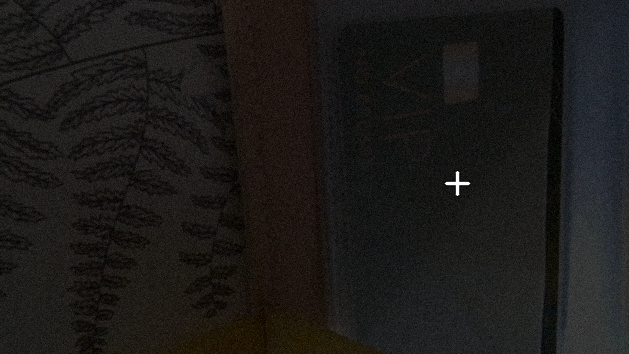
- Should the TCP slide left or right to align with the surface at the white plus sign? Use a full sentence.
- Horizontally, the surface at the white plus sign is offset from the gripper to the right.
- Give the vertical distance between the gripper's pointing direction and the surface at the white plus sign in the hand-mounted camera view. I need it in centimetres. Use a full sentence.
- The tool-frame vertical offset from the gripper line to the surface at the white plus sign comes out to 2.4 centimetres up.
